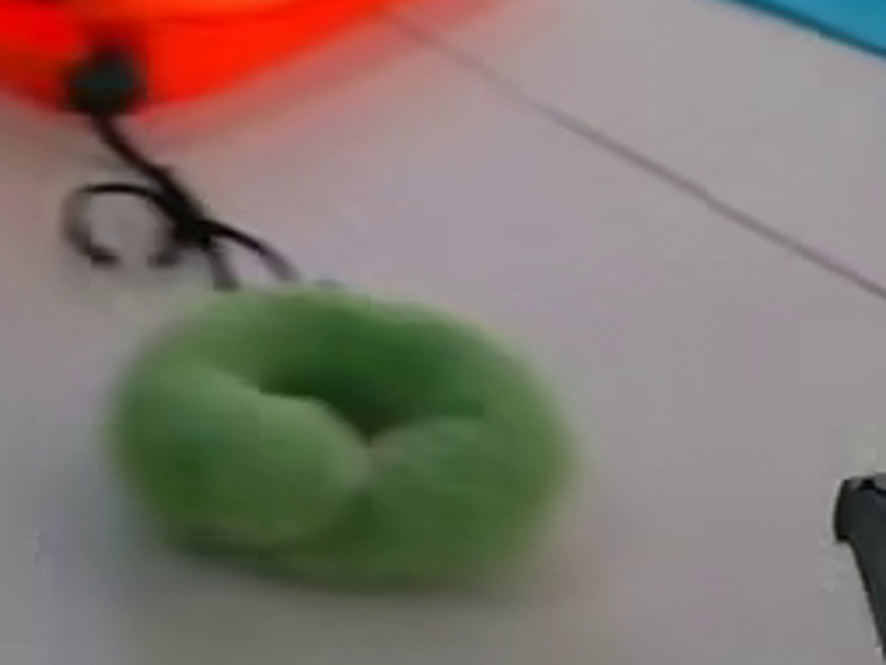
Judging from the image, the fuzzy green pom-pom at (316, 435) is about 6.4 cm long.
